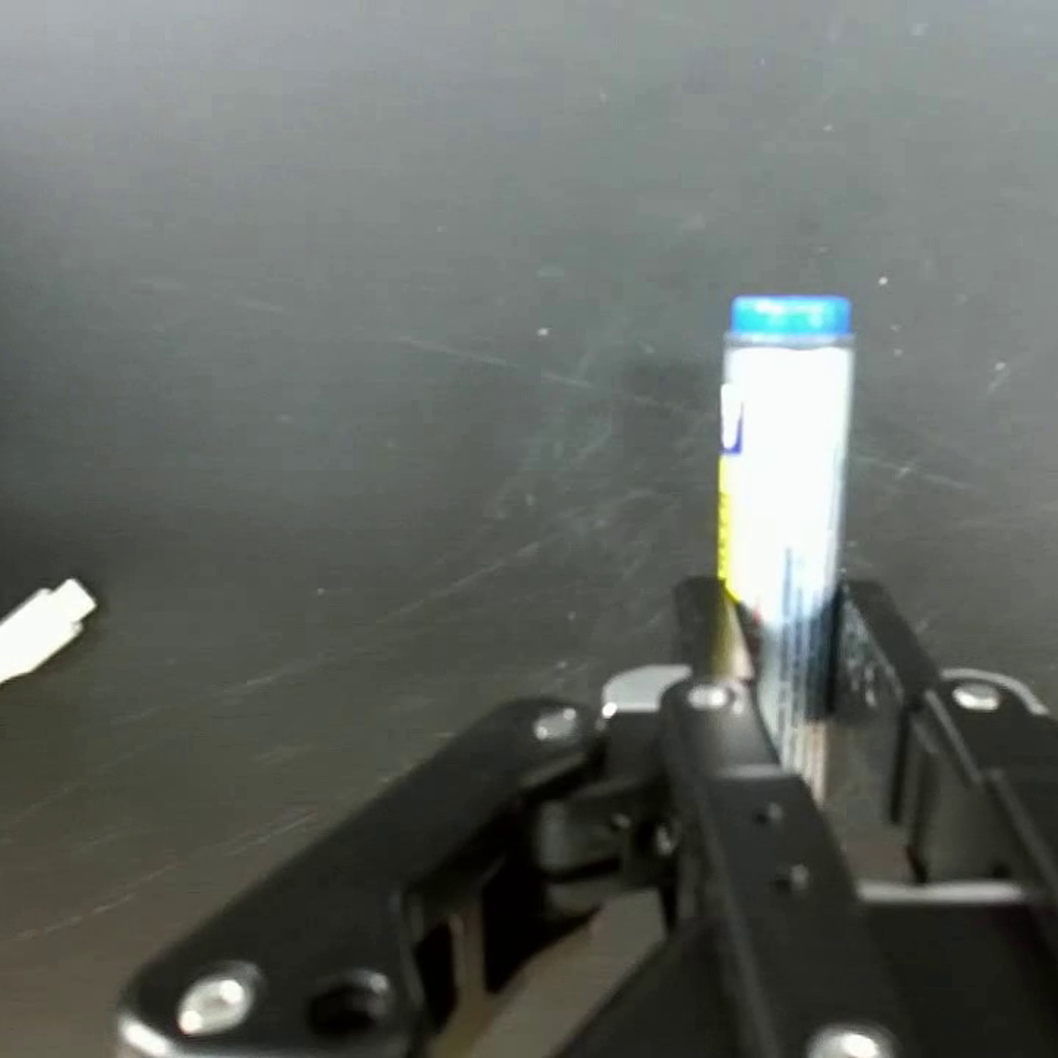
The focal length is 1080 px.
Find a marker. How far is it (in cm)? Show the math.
Location: (786, 394)
Edges: (719, 539), (839, 547)
Size in the image = sqrt((839 - 719)^2 + (547 - 539)^2) = 120 px
Actual size ≈ 1.8 cm
Distance = focal length * actual size / size in the image = 1080 * 1.8 / 120 = 16.2 cm
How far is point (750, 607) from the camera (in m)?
0.163
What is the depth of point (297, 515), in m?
0.225
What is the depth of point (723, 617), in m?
0.153
